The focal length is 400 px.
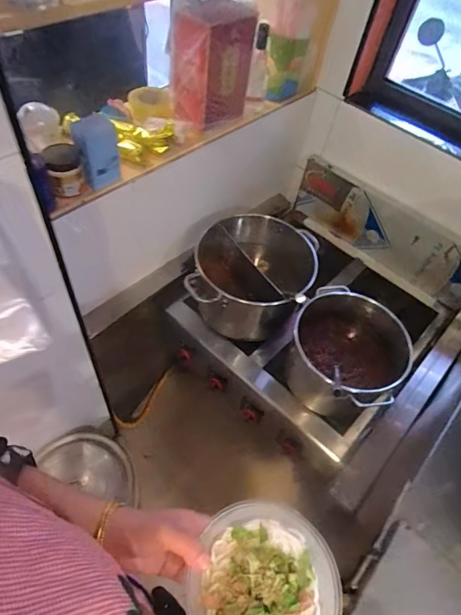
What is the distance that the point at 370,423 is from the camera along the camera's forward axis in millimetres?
1104

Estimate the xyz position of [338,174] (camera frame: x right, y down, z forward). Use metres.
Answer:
(0.371, -0.459, 1.386)

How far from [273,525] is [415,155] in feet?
4.094

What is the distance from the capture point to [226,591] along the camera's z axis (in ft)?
1.272

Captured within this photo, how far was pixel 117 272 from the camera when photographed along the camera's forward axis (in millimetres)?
1521

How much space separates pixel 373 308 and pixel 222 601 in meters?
0.851

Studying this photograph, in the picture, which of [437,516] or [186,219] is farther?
[186,219]

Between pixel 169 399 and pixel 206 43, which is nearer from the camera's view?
pixel 206 43

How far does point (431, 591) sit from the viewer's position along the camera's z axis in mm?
572

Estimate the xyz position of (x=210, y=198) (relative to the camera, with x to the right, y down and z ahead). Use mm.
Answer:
(-75, -411, 1503)

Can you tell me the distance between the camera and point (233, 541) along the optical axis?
1.377 ft

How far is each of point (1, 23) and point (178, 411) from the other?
116.9 cm

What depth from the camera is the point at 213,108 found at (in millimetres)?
1024

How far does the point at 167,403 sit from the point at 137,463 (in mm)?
226

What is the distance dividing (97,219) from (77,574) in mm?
1260

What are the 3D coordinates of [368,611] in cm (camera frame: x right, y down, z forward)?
(19.1, 42.1, 55.1)

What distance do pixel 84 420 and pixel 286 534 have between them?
0.844 m

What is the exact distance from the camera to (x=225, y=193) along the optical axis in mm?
1498

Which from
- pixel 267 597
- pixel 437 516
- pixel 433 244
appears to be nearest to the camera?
pixel 267 597

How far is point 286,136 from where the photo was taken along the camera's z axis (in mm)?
1349

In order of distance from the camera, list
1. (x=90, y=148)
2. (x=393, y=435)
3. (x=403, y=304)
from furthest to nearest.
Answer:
(x=403, y=304) > (x=393, y=435) > (x=90, y=148)

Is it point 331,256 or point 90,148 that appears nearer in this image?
point 90,148

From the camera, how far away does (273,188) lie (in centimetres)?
149.5
